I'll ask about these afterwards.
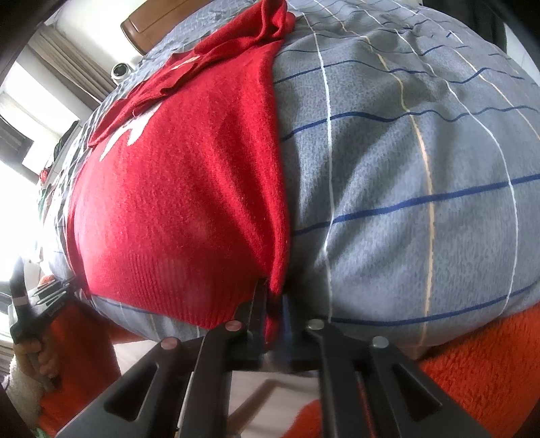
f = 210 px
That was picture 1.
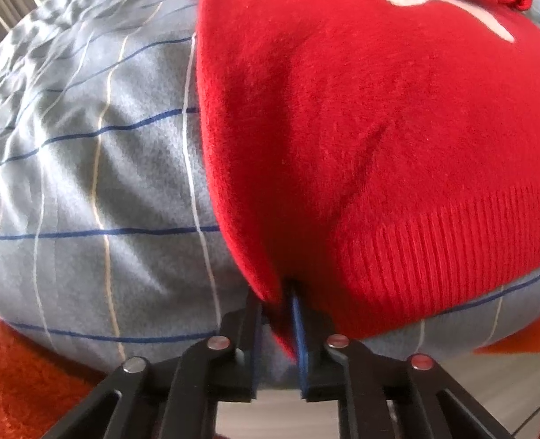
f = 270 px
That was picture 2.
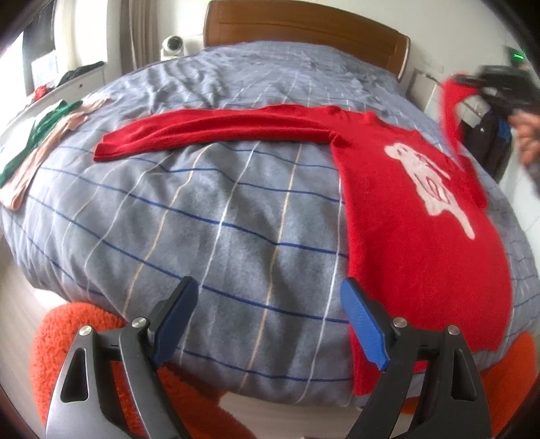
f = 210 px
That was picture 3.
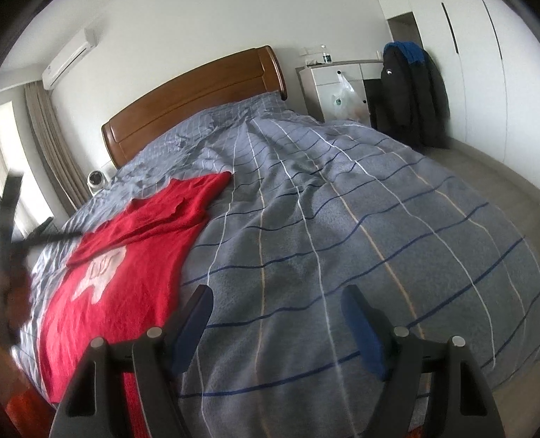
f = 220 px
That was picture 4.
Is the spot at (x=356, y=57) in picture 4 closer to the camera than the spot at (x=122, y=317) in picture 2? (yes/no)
No
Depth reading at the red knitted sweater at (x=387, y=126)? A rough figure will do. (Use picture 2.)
Approx. 11 cm
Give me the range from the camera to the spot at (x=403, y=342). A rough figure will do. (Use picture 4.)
Approx. 6 cm
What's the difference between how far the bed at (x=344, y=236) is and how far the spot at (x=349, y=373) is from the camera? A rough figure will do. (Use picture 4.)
Approx. 9 cm
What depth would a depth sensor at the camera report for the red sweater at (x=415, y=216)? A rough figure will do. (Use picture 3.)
Approx. 18 cm
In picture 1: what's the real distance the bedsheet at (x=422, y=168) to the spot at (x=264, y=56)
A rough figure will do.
Approx. 15 cm
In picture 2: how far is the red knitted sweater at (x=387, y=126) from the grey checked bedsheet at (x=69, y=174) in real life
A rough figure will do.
Approx. 15 cm
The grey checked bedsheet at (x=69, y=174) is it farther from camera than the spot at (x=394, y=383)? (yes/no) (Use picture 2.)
Yes
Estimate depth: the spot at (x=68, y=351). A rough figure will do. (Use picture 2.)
Approx. 10 cm
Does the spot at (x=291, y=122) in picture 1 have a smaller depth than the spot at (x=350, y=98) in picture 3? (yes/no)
Yes
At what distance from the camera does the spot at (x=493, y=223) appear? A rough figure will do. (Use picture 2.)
Approx. 9 cm
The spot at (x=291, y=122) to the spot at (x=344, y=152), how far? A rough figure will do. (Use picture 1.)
Approx. 4 cm
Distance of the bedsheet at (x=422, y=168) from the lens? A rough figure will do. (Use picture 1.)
Approx. 7 cm
